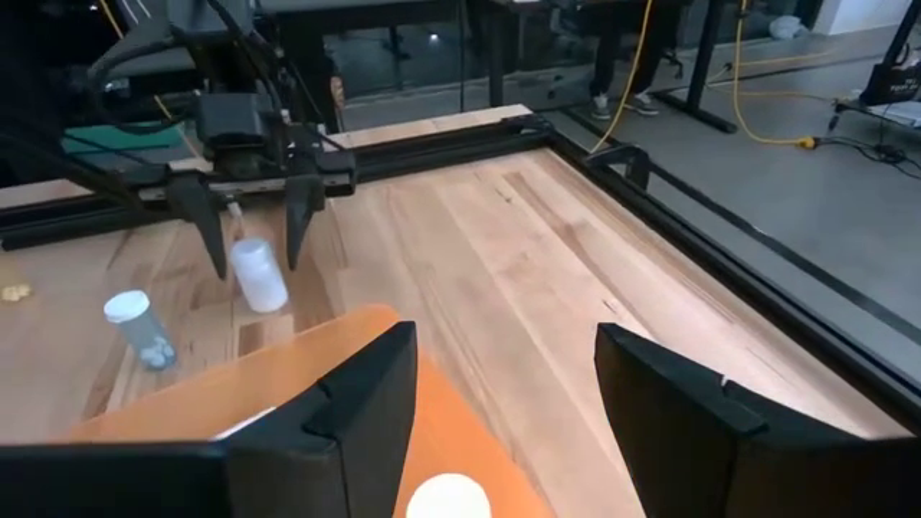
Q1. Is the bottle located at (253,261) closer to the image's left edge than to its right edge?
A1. Yes

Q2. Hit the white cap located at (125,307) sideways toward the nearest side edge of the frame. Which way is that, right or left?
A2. Left

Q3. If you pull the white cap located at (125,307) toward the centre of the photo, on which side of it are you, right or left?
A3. Right

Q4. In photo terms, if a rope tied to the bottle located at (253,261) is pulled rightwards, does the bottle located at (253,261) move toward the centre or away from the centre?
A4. Toward the centre

